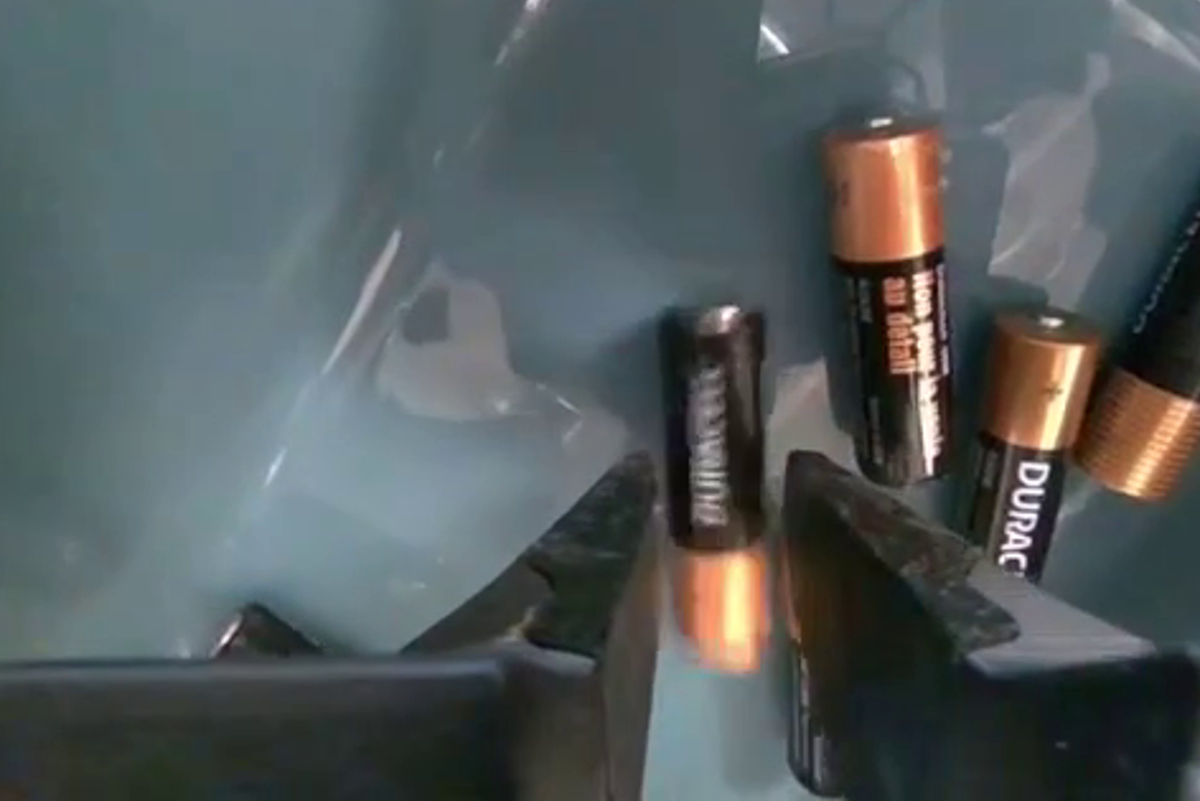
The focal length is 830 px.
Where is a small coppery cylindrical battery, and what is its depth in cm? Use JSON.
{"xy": [883, 153], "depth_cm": 9.7}
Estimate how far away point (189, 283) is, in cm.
11.4
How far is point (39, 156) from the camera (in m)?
0.106
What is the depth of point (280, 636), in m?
0.135
